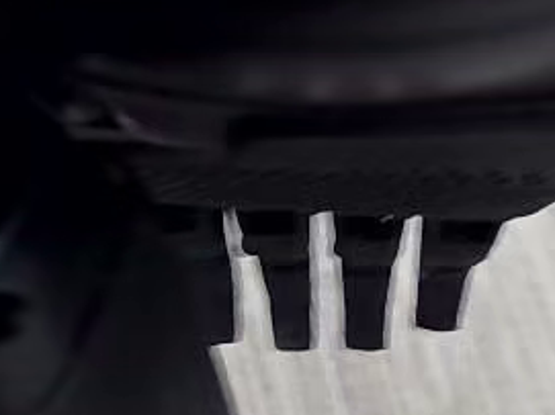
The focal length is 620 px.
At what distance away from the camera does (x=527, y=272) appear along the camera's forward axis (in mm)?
479

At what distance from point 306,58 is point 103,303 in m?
0.03

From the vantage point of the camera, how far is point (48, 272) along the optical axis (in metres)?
0.05

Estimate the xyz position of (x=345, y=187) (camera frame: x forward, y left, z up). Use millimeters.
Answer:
(74, -8, 2)

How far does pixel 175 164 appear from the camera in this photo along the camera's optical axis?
0.208ft

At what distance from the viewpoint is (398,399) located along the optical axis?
46.9 centimetres

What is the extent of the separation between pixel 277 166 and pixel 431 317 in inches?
6.09

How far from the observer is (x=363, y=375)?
482mm

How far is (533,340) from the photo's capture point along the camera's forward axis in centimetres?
46.1

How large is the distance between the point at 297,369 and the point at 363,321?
12.37 inches

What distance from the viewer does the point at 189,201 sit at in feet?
0.22

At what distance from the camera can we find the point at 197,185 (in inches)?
2.62

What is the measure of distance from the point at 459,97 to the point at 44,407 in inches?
1.79

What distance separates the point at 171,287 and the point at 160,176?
0.037 feet

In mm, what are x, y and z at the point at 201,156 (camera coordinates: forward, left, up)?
(63, 7, 5)

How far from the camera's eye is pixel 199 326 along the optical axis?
2.61 inches

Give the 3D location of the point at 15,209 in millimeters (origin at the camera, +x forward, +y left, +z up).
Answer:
(49, 19, 0)
